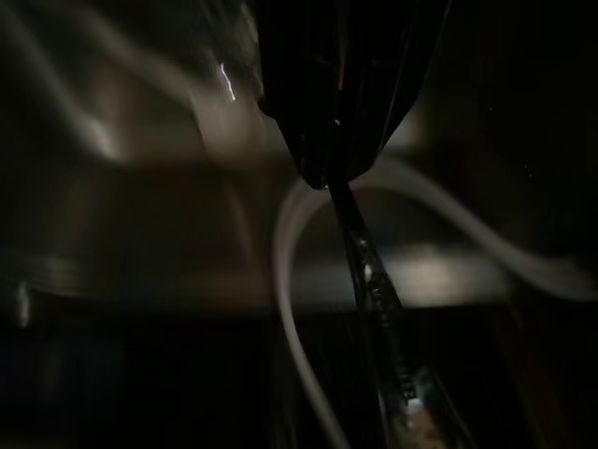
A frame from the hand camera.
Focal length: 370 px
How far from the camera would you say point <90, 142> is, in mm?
424
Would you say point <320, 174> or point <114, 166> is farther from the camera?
point <114, 166>
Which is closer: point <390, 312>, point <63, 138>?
point <390, 312>
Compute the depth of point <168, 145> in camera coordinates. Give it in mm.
452
